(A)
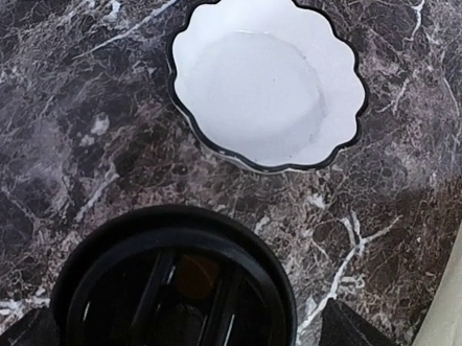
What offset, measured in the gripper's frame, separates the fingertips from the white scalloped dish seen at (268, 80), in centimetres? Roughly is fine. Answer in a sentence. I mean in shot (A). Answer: Getting the fingertips onto the white scalloped dish seen at (268, 80) requires moving 6 centimeters to the right, 2 centimeters up and 19 centimeters forward.
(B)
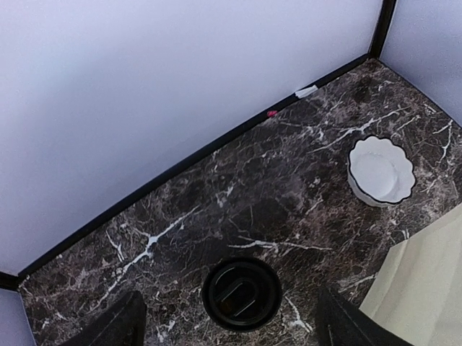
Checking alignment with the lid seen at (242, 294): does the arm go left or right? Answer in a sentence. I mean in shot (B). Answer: Relative to the gripper, the lid seen at (242, 294) is on the right.
